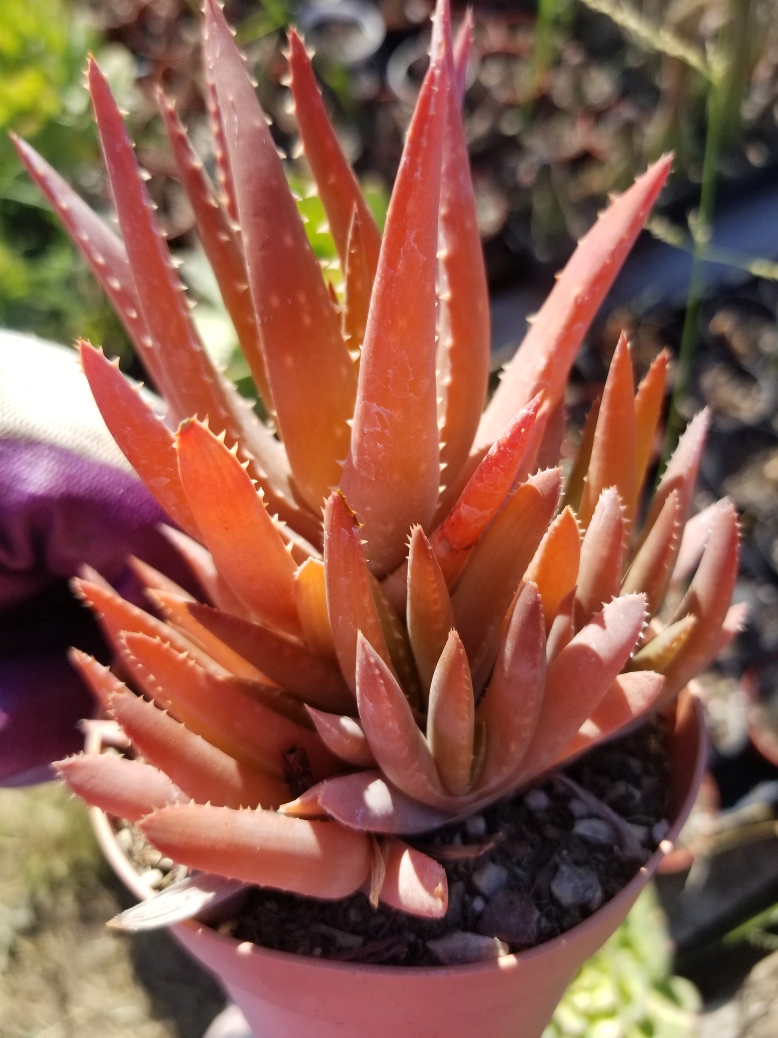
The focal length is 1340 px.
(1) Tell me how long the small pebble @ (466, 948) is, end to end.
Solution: about 1.5 cm
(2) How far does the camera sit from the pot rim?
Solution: about 23.3 cm
